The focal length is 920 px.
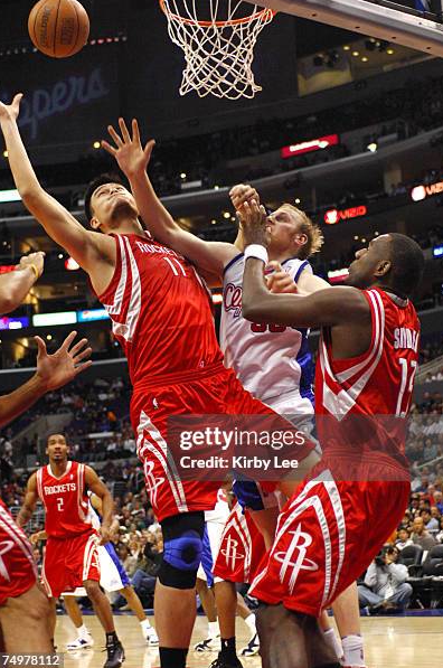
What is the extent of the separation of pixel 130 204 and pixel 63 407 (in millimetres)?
30305

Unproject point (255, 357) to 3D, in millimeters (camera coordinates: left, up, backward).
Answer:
(-185, -127, -4996)

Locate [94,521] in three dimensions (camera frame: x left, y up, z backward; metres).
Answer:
(1.33, -1.97, -9.65)

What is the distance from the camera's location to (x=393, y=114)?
109ft

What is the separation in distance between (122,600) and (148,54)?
87.8 feet

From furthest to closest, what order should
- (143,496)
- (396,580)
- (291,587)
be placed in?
(143,496) > (396,580) > (291,587)

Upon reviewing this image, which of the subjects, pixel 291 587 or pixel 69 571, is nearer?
pixel 291 587

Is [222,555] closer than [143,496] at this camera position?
Yes

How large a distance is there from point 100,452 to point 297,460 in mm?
24465

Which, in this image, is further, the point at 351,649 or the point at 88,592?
the point at 88,592

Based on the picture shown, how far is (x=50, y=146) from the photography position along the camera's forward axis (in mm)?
37956

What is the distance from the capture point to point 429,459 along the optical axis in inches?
713

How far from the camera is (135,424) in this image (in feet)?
14.1

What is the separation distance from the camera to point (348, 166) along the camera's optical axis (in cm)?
3269

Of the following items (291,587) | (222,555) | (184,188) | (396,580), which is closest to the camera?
(291,587)

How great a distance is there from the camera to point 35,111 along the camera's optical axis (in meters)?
37.9

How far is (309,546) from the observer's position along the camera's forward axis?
10.9ft

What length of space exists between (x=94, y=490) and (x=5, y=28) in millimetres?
34010

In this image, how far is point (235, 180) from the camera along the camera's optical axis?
121ft

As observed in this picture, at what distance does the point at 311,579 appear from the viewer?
3298 millimetres

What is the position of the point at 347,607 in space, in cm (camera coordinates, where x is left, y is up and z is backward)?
(-61, -132, -446)

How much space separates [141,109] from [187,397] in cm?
3423

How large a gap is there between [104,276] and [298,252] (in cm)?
123
